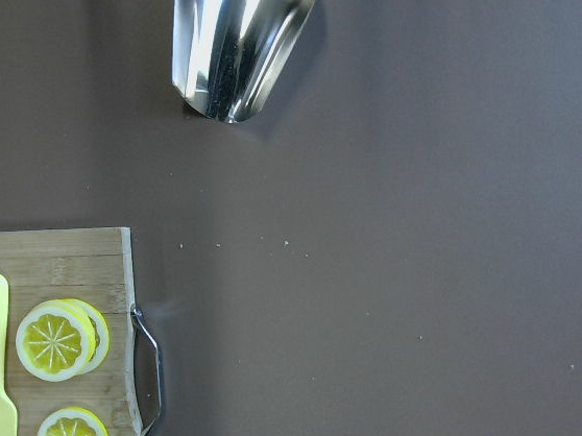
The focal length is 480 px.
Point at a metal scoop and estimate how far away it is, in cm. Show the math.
Pixel: (237, 53)
Endpoints: (171, 61), (286, 61)
Size in the image = 286 - 171 = 115 px
Real size ~ 8.1 cm
Depth = focal length * real size / size in the image = 480 * 8.1 / 115 = 33.8 cm
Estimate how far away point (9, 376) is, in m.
0.380
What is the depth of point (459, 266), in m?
0.356
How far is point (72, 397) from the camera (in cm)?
37.7
